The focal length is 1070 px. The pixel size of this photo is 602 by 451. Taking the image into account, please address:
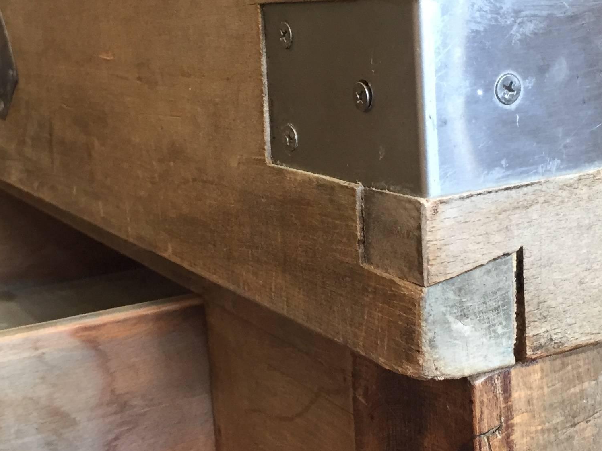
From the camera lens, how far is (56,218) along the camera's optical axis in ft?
3.38

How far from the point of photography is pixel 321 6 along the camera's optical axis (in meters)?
0.41

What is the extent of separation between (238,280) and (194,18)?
130 mm

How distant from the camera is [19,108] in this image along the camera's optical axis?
33.6 inches

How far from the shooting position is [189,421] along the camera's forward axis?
2.20ft

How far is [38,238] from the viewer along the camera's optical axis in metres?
1.12

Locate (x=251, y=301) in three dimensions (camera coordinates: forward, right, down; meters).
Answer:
(0.61, -0.03, 0.04)

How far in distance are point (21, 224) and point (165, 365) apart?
0.52m

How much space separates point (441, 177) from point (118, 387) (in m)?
0.32

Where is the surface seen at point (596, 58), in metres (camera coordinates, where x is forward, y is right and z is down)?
(0.39, 0.11, -0.06)

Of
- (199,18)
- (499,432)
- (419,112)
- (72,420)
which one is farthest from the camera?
(72,420)

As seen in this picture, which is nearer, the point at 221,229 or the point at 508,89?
the point at 508,89

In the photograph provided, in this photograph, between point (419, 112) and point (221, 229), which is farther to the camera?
point (221, 229)

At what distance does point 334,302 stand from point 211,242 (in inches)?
5.0

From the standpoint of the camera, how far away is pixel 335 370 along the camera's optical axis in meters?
0.53

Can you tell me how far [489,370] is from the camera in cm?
41

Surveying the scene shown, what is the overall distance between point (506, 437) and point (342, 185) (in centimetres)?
12

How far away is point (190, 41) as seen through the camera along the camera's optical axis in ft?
1.73

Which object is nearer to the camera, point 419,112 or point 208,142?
point 419,112

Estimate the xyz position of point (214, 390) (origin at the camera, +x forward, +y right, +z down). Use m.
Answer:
(0.67, -0.05, 0.10)

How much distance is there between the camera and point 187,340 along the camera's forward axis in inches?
26.2

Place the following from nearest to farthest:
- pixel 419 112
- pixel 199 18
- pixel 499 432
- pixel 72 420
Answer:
pixel 419 112 < pixel 499 432 < pixel 199 18 < pixel 72 420

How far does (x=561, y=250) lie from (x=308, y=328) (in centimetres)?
16
